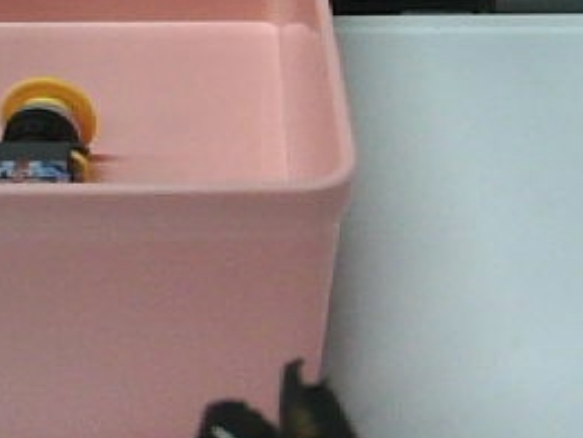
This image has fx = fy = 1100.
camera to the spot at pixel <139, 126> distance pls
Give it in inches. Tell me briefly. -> The spot at pixel <139, 126> is at a depth of 19.1 inches.
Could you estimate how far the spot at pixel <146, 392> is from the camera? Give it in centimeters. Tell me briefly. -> In camera coordinates, the spot at pixel <146, 392> has a depth of 30.6 centimeters.
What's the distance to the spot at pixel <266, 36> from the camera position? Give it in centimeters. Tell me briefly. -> The range from the camera to the spot at pixel <266, 36> is 55.8 centimeters.
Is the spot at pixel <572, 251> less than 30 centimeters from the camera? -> no
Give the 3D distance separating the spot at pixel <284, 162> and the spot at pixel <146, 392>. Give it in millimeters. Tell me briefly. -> The spot at pixel <284, 162> and the spot at pixel <146, 392> are 177 millimeters apart.
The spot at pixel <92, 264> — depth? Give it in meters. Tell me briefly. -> The spot at pixel <92, 264> has a depth from the camera of 0.276 meters.
